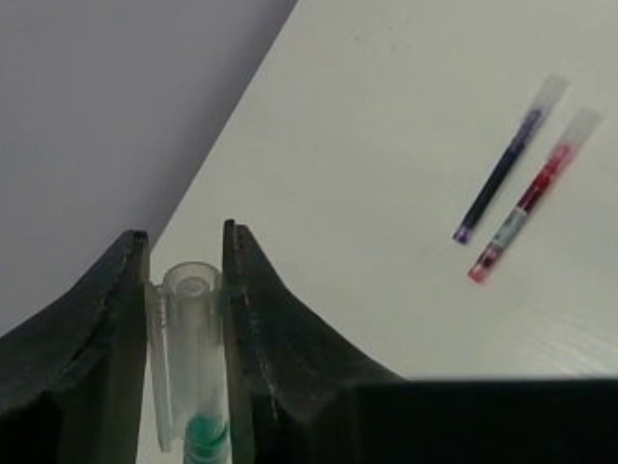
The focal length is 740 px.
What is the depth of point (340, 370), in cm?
7.7
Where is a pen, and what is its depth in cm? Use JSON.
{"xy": [587, 119], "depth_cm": 49.6}
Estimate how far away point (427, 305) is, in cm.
51.8
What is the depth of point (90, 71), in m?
0.753
